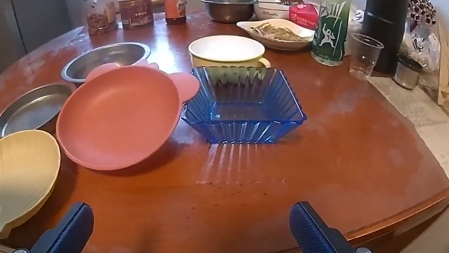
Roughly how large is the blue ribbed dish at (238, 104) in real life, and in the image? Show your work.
Physical span ≈ 11.7 cm
Opposite edges: (184, 105), (300, 105)
Apparent span = 300 - 184 = 116 px
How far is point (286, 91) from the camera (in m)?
0.247
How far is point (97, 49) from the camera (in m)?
0.383
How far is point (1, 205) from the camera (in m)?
0.184
